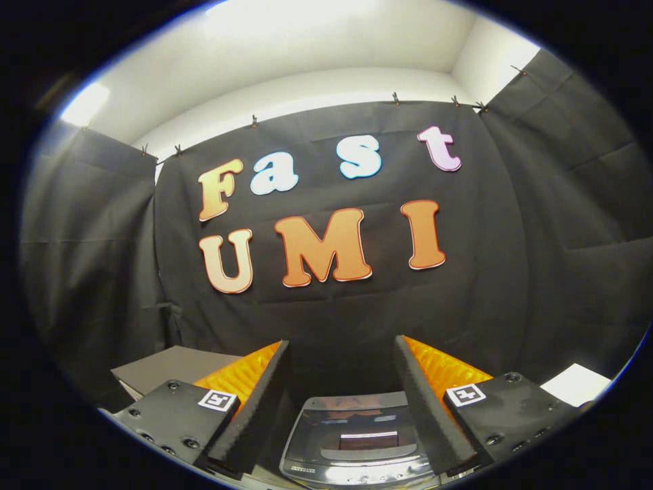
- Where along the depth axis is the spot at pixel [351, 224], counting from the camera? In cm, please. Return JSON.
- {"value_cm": 86.5}
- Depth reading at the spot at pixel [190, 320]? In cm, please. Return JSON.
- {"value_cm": 94.2}
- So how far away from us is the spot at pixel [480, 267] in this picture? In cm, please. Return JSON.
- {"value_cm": 77.7}
